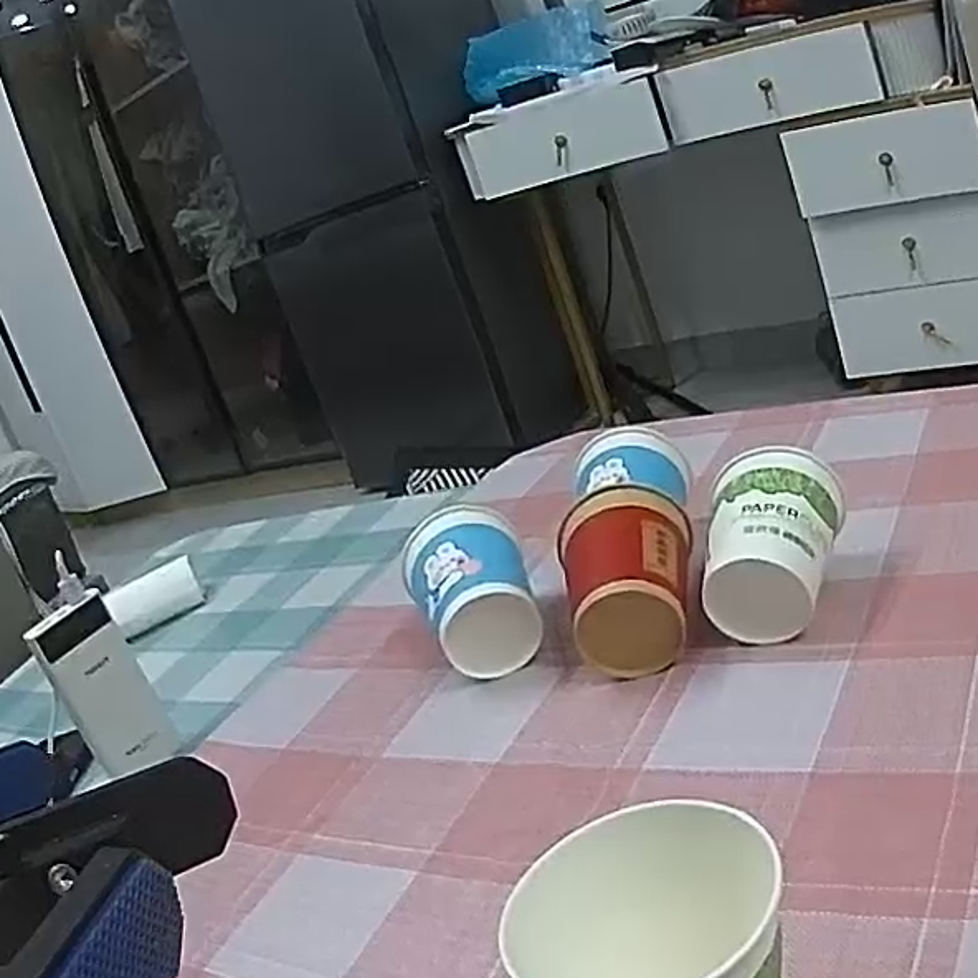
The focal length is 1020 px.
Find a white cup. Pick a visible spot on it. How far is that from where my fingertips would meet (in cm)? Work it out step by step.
Where the fingertips would meet: pixel (588, 862), depth ≈ 12.9 cm
White cup: pixel (769, 547), depth ≈ 46.8 cm
Ahead = object depth − fingertip depth = 46.8 − 12.9 = 33.9 cm
Right of the fingertips ≈ 8.7 cm
Down from the fingertips ≈ -5.3 cm
Straight-line distance = √(ahead² + right² + down²) = √(33.9² + 8.7² + (-5.3)²) = 35.4 cm
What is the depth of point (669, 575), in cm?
49.0
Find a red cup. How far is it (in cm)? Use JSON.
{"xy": [628, 585], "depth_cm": 48.0}
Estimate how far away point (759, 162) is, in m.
2.31
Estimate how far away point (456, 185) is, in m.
2.20
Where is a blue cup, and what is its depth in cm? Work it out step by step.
Location: (471, 588)
Opposite edges: (423, 617), (525, 566)
Span in the image = √((525 − 423)² + (617 − 566)²) = 114 px
Physical span ≈ 6.0 cm
Distance = focal length × physical span ÷ span in the image = 1020 × 6.0 ÷ 114 = 53.7 cm
